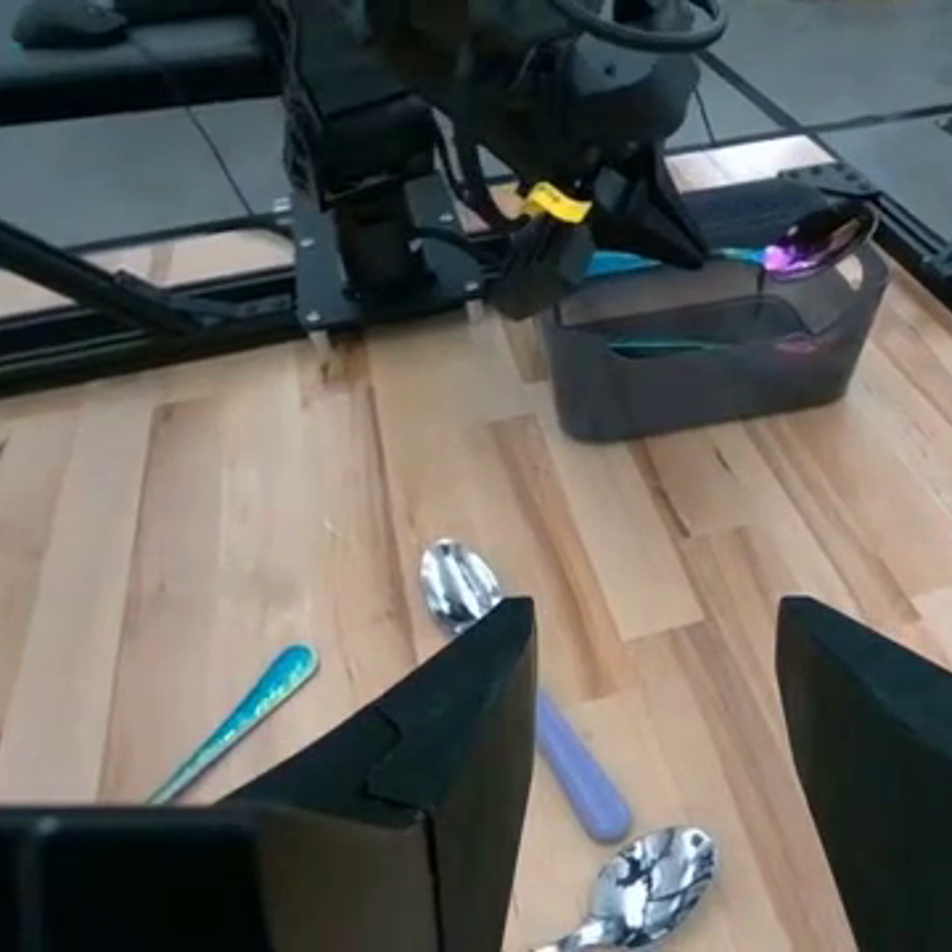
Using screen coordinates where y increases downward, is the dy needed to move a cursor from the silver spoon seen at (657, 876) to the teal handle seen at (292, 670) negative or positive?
negative
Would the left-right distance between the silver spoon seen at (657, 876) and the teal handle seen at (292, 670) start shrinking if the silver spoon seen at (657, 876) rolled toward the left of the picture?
yes
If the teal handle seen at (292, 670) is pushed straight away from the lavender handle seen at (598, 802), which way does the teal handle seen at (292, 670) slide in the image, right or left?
left
